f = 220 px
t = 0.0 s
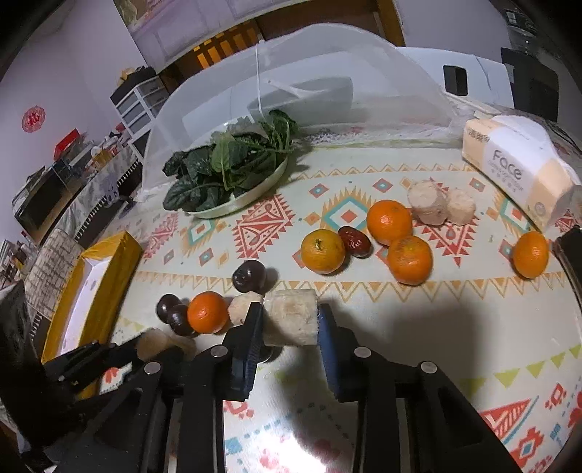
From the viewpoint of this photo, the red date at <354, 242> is 161 mm away.
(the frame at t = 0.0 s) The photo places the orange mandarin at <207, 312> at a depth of 154 mm.
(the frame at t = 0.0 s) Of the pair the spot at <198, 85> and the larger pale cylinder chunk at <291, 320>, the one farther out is the spot at <198, 85>.
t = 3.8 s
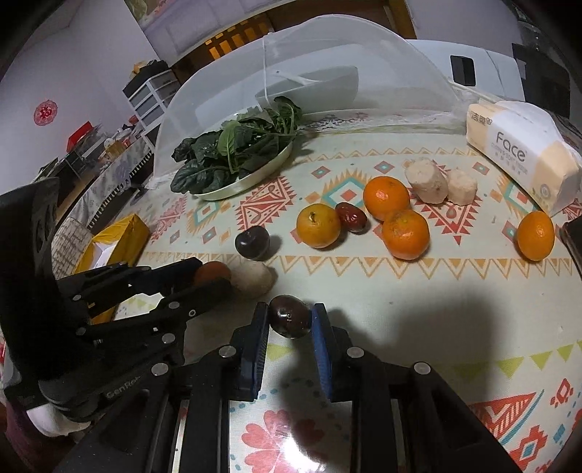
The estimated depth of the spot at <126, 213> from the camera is 480 mm.
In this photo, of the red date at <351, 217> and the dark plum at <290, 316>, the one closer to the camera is the dark plum.
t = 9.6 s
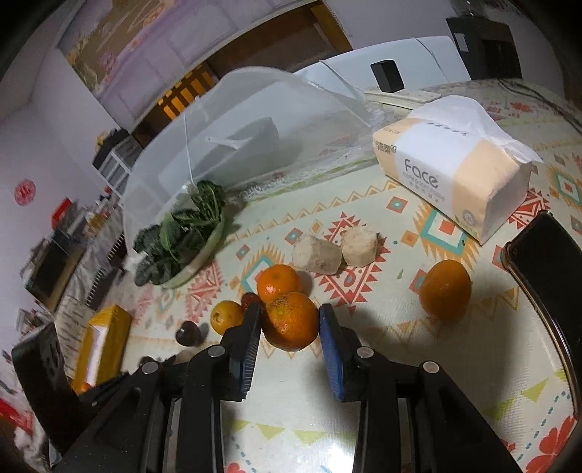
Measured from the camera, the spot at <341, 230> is 213 mm away.
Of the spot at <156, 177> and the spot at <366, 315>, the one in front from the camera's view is the spot at <366, 315>.
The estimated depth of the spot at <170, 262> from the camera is 307 mm.
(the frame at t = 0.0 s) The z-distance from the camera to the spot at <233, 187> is 281 mm.
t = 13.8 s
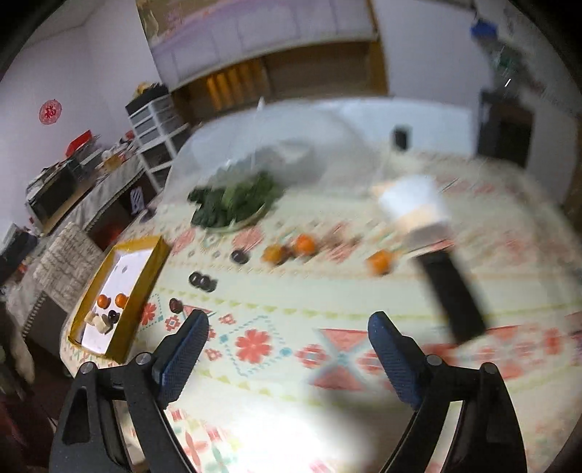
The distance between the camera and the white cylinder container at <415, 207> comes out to 310 mm.
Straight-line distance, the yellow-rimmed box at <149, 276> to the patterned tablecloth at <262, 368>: 321 mm.
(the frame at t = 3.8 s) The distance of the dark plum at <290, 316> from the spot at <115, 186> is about 1612 mm.
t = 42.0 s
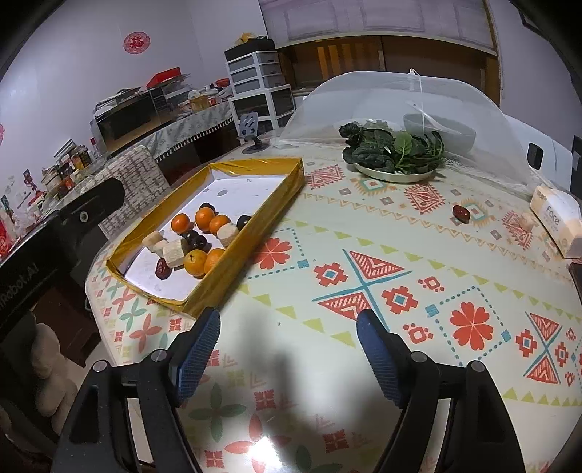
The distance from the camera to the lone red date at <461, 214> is 244 mm.
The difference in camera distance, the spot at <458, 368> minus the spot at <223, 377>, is -112 mm.
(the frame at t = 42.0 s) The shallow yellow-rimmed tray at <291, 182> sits 342 mm from the camera.
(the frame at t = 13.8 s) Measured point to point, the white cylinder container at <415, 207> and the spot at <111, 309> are 661 mm apart.
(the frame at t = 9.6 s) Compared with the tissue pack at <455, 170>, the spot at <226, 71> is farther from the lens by 884 mm.
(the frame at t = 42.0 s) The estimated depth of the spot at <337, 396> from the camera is 147 mm.
